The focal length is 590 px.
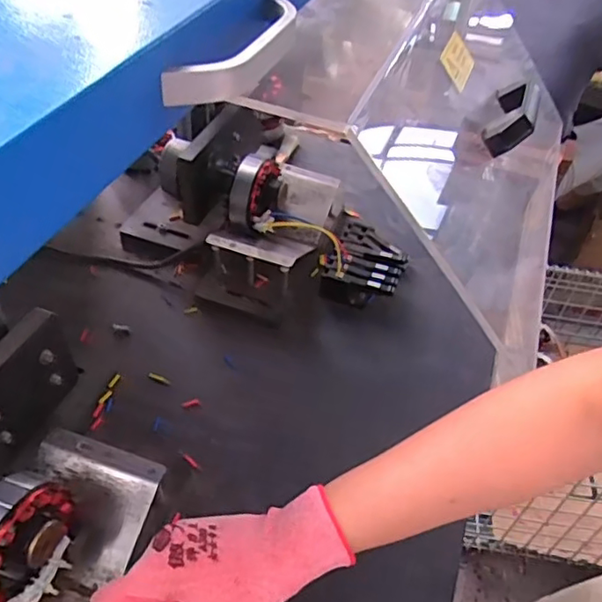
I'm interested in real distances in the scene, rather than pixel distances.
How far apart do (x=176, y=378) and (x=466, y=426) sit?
0.327 meters

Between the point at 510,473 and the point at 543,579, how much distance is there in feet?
3.419

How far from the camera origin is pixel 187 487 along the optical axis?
1.679ft

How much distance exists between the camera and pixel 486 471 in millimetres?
352

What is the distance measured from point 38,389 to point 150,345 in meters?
0.147

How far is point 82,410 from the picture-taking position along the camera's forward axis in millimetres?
555

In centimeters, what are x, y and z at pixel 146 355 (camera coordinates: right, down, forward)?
(-15.8, 5.6, 61.4)

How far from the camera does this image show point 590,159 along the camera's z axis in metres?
1.408

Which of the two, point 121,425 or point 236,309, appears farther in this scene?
point 236,309

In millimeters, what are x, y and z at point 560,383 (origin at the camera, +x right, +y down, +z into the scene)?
(159, 51, 352)

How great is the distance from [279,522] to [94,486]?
17.8 cm

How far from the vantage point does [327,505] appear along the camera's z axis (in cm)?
35.3

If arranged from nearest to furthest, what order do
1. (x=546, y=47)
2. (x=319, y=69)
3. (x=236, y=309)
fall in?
(x=236, y=309) < (x=546, y=47) < (x=319, y=69)

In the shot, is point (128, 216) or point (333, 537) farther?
point (128, 216)

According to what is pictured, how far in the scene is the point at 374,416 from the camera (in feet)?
1.854

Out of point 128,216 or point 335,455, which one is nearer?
point 335,455

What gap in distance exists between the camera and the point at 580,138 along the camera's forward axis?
1.392 metres

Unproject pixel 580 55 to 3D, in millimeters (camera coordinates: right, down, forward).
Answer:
(609, -536, 1258)

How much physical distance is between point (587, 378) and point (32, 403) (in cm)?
41.5

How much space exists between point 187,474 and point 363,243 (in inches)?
13.27

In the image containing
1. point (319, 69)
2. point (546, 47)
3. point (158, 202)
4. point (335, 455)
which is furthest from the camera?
point (319, 69)

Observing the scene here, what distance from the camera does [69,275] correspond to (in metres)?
0.681

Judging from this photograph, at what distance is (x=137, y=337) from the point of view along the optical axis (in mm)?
630
